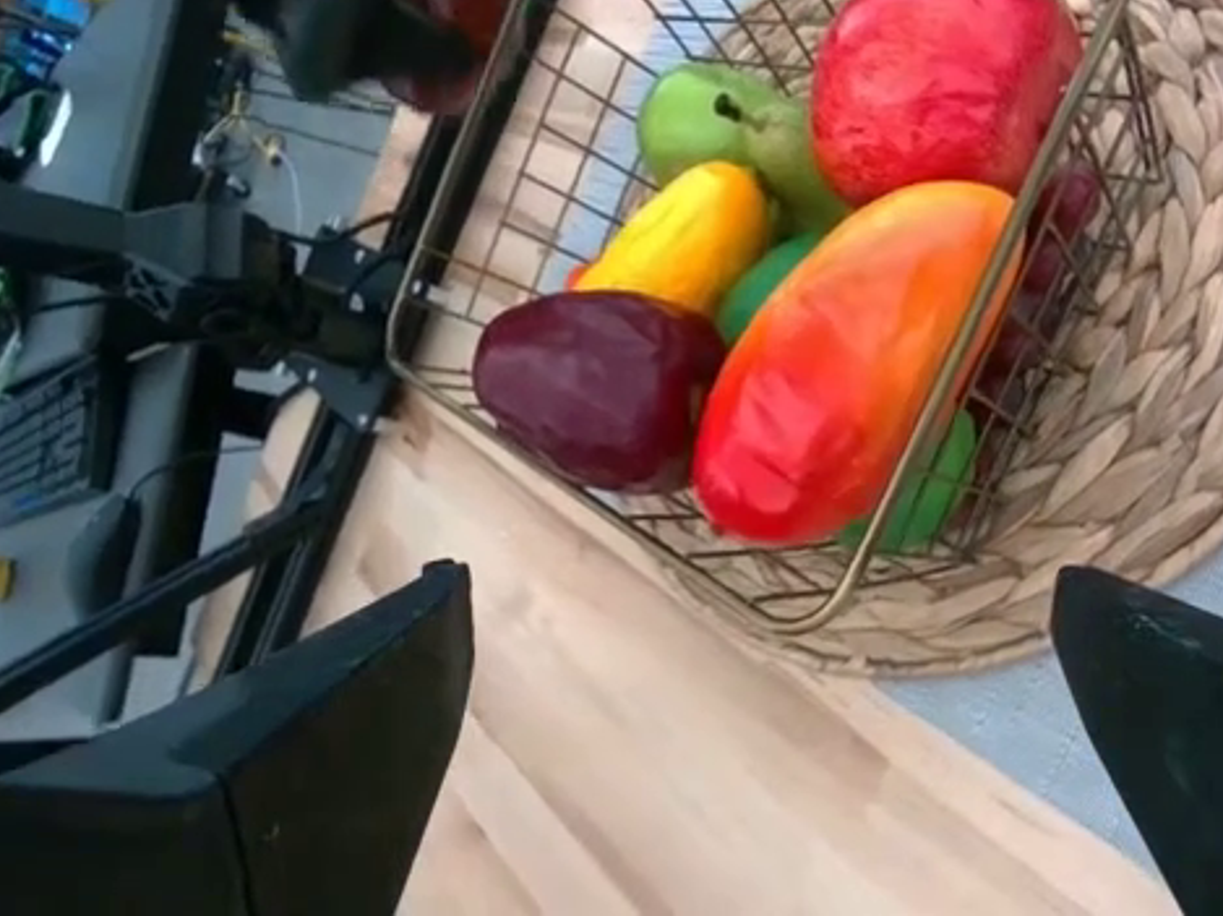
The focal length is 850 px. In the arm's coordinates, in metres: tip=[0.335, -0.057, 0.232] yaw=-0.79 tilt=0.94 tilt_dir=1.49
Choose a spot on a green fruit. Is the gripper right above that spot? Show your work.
Green fruit: at (945, 486)
Spot straight below the gripper: (1206, 672)
Gap right in the image ≈ -0.049 m
Gap up in the image ≈ 0.056 m
Image right, in the arm's axes = (cos(yaw), sin(yaw)) = (cos(-0.79), sin(-0.79)) = (0.704, -0.710)
Image up, in the arm's axes = (-sin(yaw), cos(yaw)) = (0.710, 0.704)
Move = gap right · image right + gap up · image up = -0.049 · (0.704, -0.710) + 0.056 · (0.710, 0.704) = (0.005, 0.074) m
Target = tip + move = (0.335, -0.057) + (0.005, 0.074) = (0.340, 0.017) m
Distance to move = √(0.005² + 0.074²) = 0.074 m
Lined up (within 0.02 m)? 0.074 ≥ 0.02, so no
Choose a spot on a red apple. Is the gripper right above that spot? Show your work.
Red apple: at (950, 50)
Spot straight below the gripper: (1206, 672)
Gap right in the image ≈ -0.010 m
Gap up in the image ≈ 0.165 m
Image right, in the arm's axes = (cos(yaw), sin(yaw)) = (cos(-0.79), sin(-0.79)) = (0.704, -0.710)
Image up, in the arm's axes = (-sin(yaw), cos(yaw)) = (0.710, 0.704)
Move = gap right · image right + gap up · image up = -0.010 · (0.704, -0.710) + 0.165 · (0.710, 0.704) = (0.110, 0.123) m
Target = tip + move = (0.335, -0.057) + (0.110, 0.123) = (0.445, 0.066) m
Distance to move = √(0.110² + 0.123²) = 0.165 m
Lined up (within 0.02 m)? 0.165 ≥ 0.02, so no
